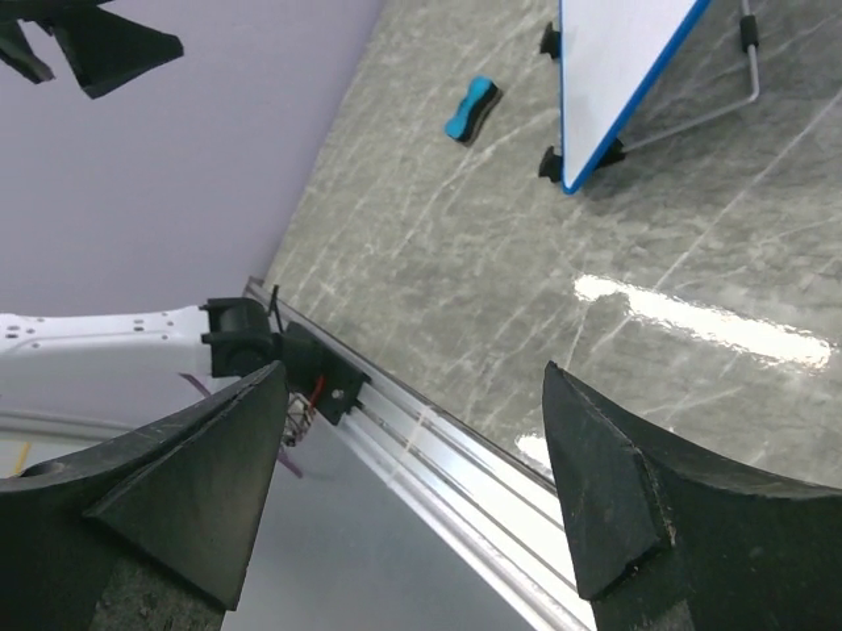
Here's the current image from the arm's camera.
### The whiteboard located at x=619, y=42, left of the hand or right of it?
right

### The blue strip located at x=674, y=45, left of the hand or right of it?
right

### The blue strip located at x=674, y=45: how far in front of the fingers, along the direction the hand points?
approx. 21.0 centimetres

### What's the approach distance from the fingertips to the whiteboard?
approx. 29.0 centimetres

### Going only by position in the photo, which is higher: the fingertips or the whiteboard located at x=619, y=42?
the whiteboard located at x=619, y=42

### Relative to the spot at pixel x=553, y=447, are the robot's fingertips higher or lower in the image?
higher

